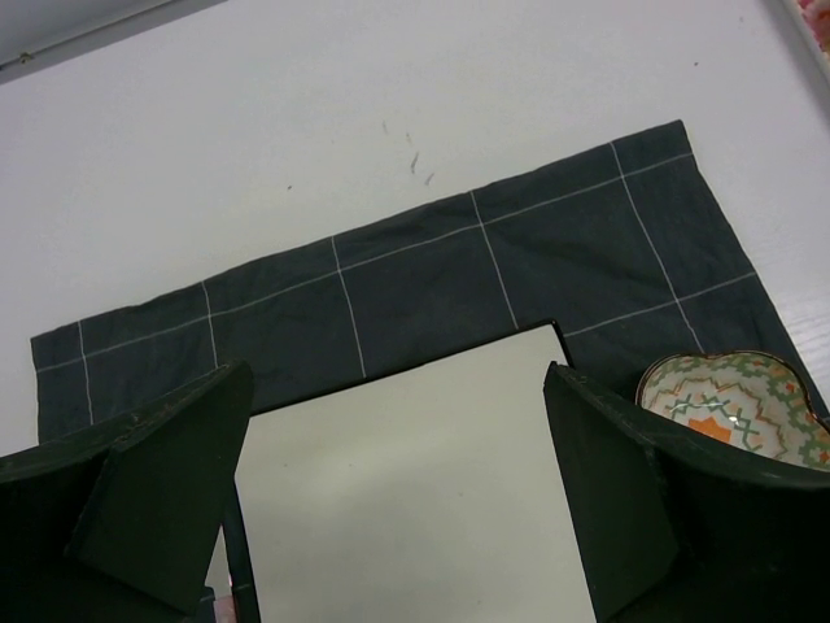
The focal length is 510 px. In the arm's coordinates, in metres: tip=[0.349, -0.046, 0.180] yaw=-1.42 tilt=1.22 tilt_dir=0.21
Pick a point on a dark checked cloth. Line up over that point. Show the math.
Dark checked cloth: at (415, 273)
Going straight down, the gripper lands at: (455, 434)
Error right in the image ≈ -0.022 m
Error up in the image ≈ 0.104 m
Image right, in the arm's axes = (cos(yaw), sin(yaw)) = (cos(-1.42), sin(-1.42)) = (0.150, -0.989)
Image up, in the arm's axes = (-sin(yaw), cos(yaw)) = (0.989, 0.150)
Move = error right * image right + error up * image up = -0.022 * (0.150, -0.989) + 0.104 * (0.989, 0.150) = (0.100, 0.037) m
Target = tip + move = (0.349, -0.046) + (0.100, 0.037) = (0.449, -0.009) m
Length of the move = sqrt(0.100^2 + 0.037^2) = 0.107 m
Lined up to begin with (within 0.02 m)? 0.107 >= 0.02, so no
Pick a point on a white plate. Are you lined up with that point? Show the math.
White plate: at (415, 493)
Going straight down, the gripper lands at: (455, 434)
Error right in the image ≈ -0.024 m
Error up in the image ≈ -0.033 m
Image right, in the arm's axes = (cos(yaw), sin(yaw)) = (cos(-1.42), sin(-1.42)) = (0.150, -0.989)
Image up, in the arm's axes = (-sin(yaw), cos(yaw)) = (0.989, 0.150)
Move = error right * image right + error up * image up = -0.024 * (0.150, -0.989) + (-0.033) * (0.989, 0.150) = (-0.036, 0.019) m
Target = tip + move = (0.349, -0.046) + (-0.036, 0.019) = (0.313, -0.027) m
Length of the move = sqrt((-0.036)^2 + 0.019^2) = 0.041 m
Lined up (within 0.02 m)? 0.041 >= 0.02, so no
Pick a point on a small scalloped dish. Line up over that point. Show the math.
Small scalloped dish: at (726, 403)
Going straight down, the gripper lands at: (455, 434)
Error right in the image ≈ 0.152 m
Error up in the image ≈ 0.011 m
Image right, in the arm's axes = (cos(yaw), sin(yaw)) = (cos(-1.42), sin(-1.42)) = (0.150, -0.989)
Image up, in the arm's axes = (-sin(yaw), cos(yaw)) = (0.989, 0.150)
Move = error right * image right + error up * image up = 0.152 * (0.150, -0.989) + 0.011 * (0.989, 0.150) = (0.034, -0.149) m
Target = tip + move = (0.349, -0.046) + (0.034, -0.149) = (0.383, -0.195) m
Length of the move = sqrt(0.034^2 + (-0.149)^2) = 0.153 m
Lined up to begin with (within 0.02 m)? 0.153 >= 0.02, so no
